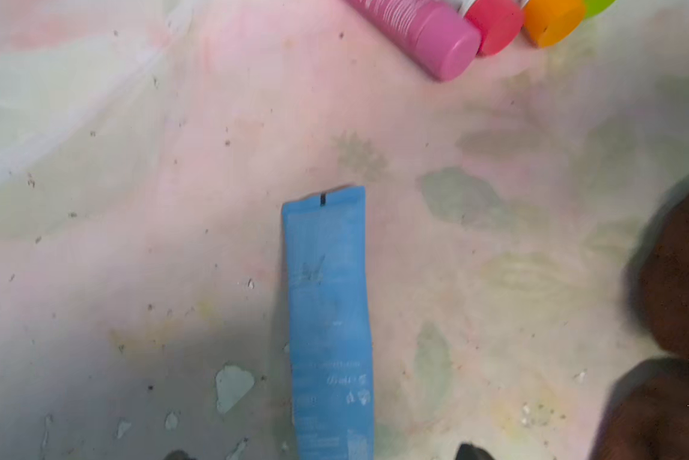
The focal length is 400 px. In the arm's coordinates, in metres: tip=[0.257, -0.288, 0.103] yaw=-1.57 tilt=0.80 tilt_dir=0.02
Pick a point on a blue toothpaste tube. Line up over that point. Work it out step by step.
Blue toothpaste tube: at (329, 340)
Where the gripper would land: (331, 412)
Error right in the picture ≈ 0.000 m
Error up in the picture ≈ 0.026 m
Picture right, in the arm's axes = (cos(yaw), sin(yaw)) = (cos(-1.57), sin(-1.57)) = (0.001, -1.000)
Picture up, in the arm's axes = (-sin(yaw), cos(yaw)) = (1.000, 0.001)
Move = error right × picture right + error up × picture up = 0.000 × (0.001, -1.000) + 0.026 × (1.000, 0.001) = (0.026, 0.000) m
New position = tip + move = (0.257, -0.288) + (0.026, 0.000) = (0.283, -0.288) m
Length of the move = √(0.026² + 0.000²) = 0.026 m
Lined up already (within 0.02 m)? 0.026 ≥ 0.02, so no
